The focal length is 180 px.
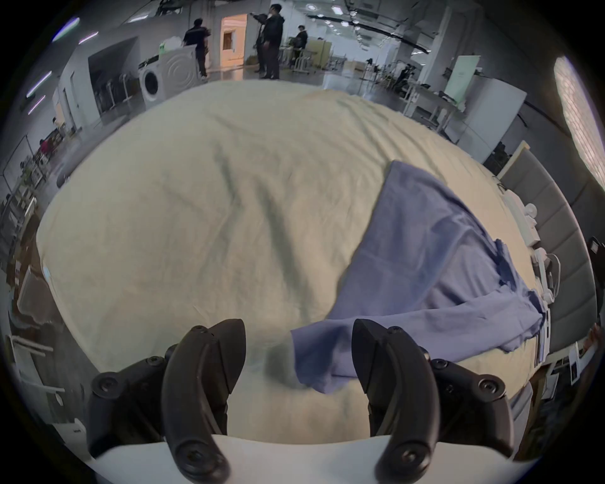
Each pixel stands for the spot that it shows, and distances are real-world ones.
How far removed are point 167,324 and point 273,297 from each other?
111 mm

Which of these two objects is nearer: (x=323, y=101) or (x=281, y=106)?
(x=281, y=106)

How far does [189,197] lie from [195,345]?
0.207 meters

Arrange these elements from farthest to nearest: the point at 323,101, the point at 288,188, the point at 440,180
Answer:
1. the point at 323,101
2. the point at 440,180
3. the point at 288,188

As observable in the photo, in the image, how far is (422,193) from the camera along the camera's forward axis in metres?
0.285

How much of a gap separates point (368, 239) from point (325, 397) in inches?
7.02

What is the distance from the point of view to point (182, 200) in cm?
20.2

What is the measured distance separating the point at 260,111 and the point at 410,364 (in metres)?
0.536

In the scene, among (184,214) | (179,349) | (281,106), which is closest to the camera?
(179,349)

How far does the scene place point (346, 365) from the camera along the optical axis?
0.132m

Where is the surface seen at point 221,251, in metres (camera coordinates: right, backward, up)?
(-0.085, -0.175, -0.009)

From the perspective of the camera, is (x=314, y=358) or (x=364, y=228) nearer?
(x=314, y=358)

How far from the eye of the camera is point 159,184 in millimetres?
211

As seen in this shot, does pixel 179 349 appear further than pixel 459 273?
No

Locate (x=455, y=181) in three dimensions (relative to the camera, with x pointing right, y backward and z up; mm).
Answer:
(442, -373, 177)

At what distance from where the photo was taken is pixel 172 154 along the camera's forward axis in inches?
9.86

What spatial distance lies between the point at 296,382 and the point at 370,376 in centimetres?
8.2

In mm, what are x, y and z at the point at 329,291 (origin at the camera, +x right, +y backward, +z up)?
(26, -170, -48)

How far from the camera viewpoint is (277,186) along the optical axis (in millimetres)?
234

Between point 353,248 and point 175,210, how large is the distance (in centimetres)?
22.9

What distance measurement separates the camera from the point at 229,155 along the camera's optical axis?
0.259m

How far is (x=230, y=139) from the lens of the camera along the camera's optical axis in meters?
0.288

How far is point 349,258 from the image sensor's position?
0.193 m
